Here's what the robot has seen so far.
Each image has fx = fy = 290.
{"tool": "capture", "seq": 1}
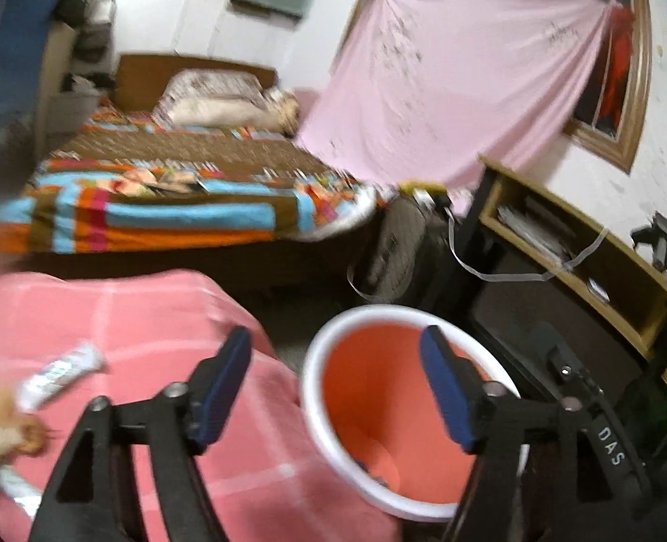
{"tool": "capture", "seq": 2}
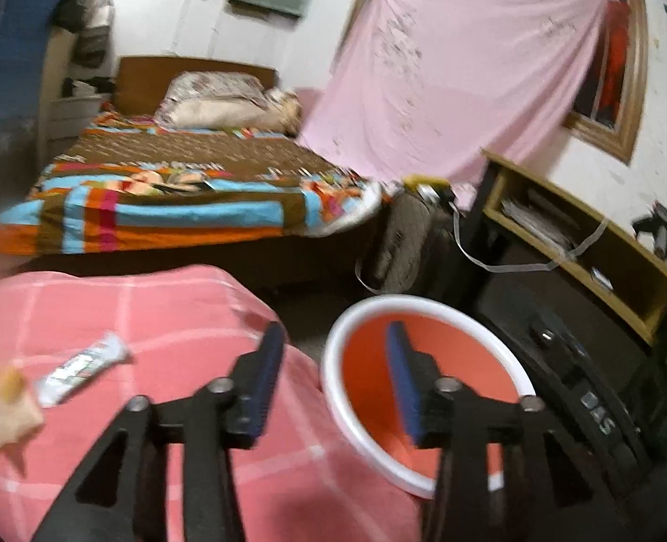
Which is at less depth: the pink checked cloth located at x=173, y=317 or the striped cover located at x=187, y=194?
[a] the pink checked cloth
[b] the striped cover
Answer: a
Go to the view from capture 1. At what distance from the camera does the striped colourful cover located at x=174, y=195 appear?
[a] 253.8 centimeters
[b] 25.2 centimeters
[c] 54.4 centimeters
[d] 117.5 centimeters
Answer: c
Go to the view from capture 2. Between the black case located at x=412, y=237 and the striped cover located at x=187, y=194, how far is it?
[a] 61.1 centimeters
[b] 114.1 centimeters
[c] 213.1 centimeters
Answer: a
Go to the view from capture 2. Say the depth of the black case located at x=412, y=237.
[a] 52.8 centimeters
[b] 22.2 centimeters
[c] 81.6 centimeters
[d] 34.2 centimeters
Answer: c
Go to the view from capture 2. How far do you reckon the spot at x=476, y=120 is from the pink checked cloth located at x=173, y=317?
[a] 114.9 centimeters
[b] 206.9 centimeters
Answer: a
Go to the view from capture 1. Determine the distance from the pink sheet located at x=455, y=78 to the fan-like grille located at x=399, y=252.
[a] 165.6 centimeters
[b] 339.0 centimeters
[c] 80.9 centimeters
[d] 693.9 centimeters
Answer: c
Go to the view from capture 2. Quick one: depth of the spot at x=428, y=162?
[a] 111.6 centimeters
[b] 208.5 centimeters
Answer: a
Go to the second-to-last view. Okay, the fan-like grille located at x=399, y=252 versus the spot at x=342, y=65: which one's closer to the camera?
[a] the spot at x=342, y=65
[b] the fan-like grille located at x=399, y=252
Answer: b
